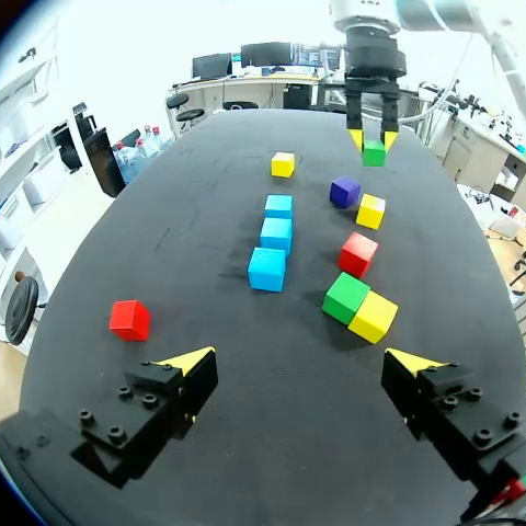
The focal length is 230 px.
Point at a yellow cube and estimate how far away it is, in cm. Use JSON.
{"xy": [374, 317], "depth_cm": 18.3}
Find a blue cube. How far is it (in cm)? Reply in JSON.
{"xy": [267, 263], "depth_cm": 21.1}
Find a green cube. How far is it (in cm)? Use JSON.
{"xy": [345, 296], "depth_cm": 19.4}
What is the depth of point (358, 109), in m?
0.254
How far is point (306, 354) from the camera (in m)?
0.191
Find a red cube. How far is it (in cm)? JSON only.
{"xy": [359, 249], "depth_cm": 22.7}
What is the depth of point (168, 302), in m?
0.211
